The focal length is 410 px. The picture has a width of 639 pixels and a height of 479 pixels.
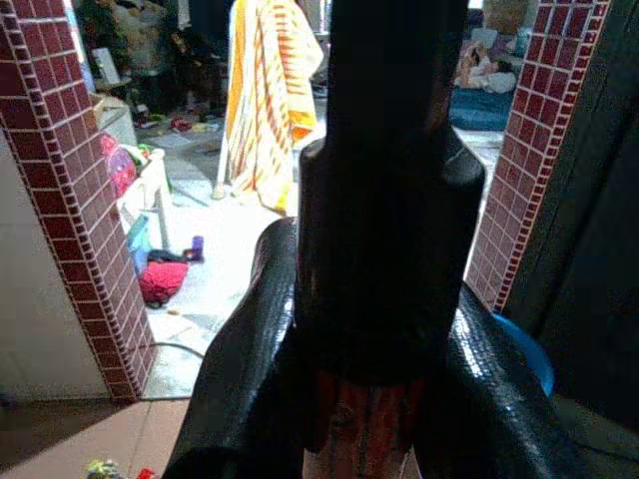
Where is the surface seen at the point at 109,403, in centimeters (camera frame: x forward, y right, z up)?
(92.3, -48.7, -37.9)

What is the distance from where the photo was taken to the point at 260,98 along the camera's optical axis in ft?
5.409

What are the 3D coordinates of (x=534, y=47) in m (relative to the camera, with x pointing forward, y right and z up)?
(0.760, 0.397, 0.358)

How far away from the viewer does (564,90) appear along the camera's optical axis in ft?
2.223

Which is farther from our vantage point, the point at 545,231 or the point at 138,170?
the point at 138,170

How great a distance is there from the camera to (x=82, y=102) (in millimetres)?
699

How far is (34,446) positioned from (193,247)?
0.719 m

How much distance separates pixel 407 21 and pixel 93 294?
0.852m

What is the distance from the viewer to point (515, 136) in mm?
827

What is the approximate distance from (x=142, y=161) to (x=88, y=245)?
19.07 inches

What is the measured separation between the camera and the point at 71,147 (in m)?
0.656

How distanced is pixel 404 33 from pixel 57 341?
98.5cm

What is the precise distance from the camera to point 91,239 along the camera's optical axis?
0.722 meters

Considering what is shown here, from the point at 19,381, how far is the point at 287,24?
4.620 ft

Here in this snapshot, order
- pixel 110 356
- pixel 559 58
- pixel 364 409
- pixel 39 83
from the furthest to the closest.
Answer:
pixel 110 356 > pixel 559 58 > pixel 39 83 > pixel 364 409

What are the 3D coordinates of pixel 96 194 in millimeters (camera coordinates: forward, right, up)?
(744, -416, 80)

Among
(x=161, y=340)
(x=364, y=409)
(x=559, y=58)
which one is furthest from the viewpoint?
(x=161, y=340)

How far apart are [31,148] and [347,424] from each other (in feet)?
2.358

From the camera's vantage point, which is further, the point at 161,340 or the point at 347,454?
the point at 161,340

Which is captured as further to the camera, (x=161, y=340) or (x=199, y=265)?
(x=199, y=265)

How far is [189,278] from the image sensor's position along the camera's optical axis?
4.275 feet

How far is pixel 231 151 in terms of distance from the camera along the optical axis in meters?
1.750

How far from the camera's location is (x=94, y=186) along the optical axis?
73.5 cm
